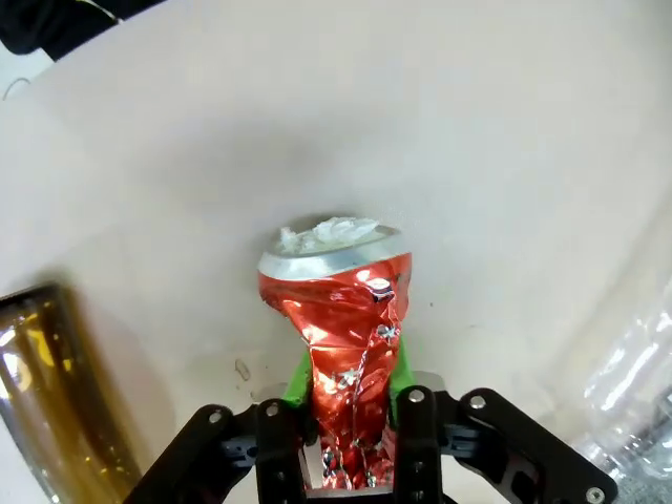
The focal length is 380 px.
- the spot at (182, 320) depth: 153 millimeters
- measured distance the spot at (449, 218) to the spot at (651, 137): 147 millimeters
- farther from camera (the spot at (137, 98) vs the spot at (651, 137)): The spot at (651, 137)
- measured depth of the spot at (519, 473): 78 millimeters
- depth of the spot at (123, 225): 146 millimeters
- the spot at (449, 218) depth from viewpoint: 156 millimeters
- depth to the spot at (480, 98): 150 millimeters
